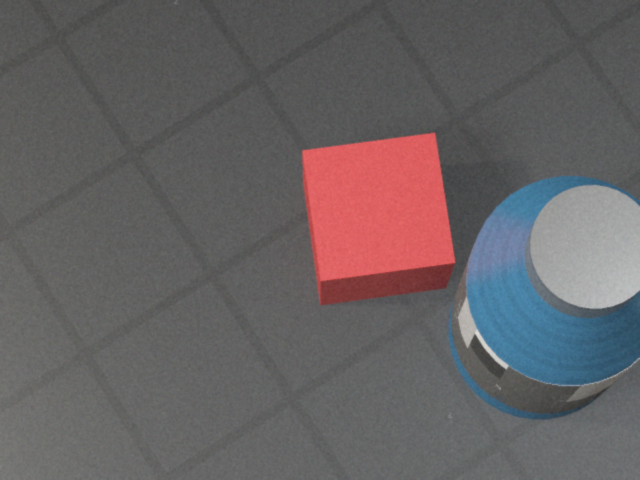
Q: Can you tell how far the spot at pixel (35, 208) is from the camera?
A: 592 millimetres
Q: Distance, the block @ (377, 219) to the bottle @ (550, 298)?
A: 92 millimetres
Q: Find the real distance, not the image one, between the spot at pixel (607, 202) and the spot at pixel (517, 443).
A: 128 millimetres
